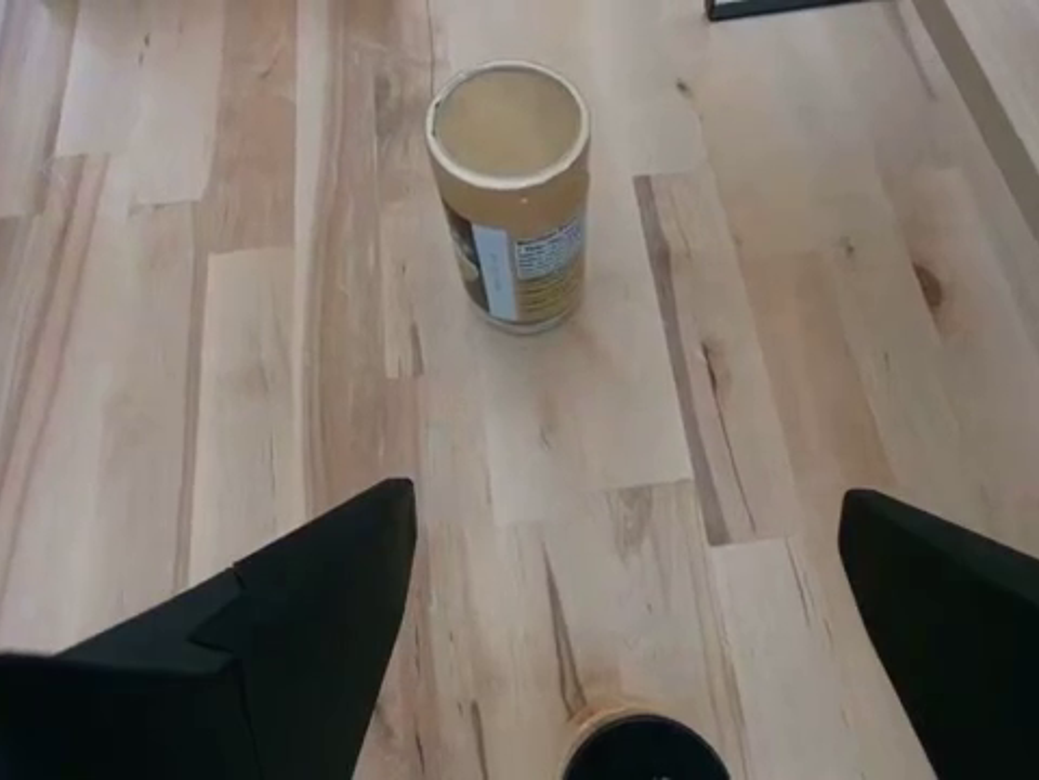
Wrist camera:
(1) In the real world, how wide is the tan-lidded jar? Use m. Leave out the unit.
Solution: 0.054
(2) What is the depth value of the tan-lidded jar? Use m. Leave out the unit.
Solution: 0.241
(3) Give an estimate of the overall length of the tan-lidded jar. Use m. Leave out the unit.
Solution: 0.112
